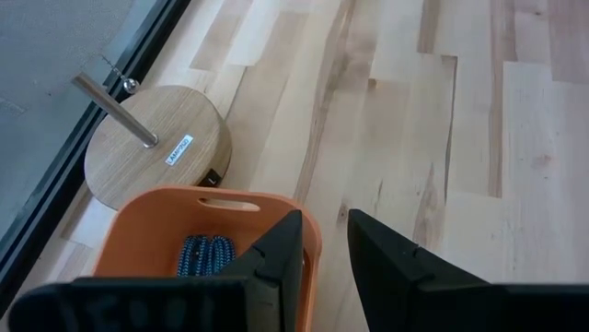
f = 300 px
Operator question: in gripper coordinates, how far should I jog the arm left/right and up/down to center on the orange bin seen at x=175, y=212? left: 10.7 cm / down: 5.8 cm
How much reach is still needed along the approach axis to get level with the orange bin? ~11.3 cm
